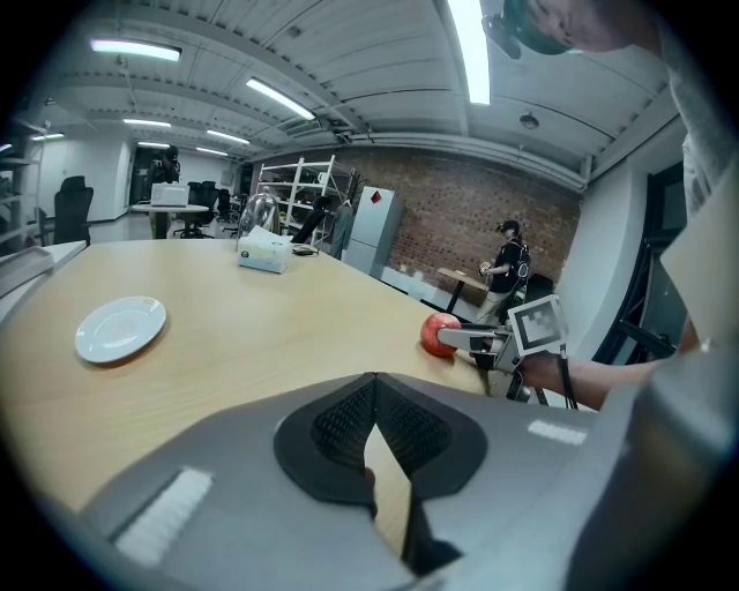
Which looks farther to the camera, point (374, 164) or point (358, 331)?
point (374, 164)

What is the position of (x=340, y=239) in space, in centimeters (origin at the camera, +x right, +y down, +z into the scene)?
(-54.6, -85.6, 281.7)

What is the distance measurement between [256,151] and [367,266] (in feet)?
19.231

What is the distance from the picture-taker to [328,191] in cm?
302.5

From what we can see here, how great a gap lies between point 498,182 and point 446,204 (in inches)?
34.09

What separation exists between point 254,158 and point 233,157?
81.6cm

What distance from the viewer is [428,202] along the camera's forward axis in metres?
2.573

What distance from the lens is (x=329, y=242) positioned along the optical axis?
3.321m

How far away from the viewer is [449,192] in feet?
7.804

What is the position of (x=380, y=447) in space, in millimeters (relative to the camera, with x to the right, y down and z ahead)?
(7, 152, 136)

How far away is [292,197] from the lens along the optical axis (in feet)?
10.526

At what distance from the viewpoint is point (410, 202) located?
8.928 ft

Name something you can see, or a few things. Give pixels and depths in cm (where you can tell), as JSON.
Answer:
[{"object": "plate", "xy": [120, 328]}, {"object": "apple", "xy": [438, 336], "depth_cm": 30.2}]

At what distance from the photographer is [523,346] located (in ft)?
0.591

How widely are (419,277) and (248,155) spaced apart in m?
6.777

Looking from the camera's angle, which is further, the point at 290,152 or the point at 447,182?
the point at 290,152

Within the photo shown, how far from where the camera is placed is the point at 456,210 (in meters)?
2.385

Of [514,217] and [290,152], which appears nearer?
[514,217]
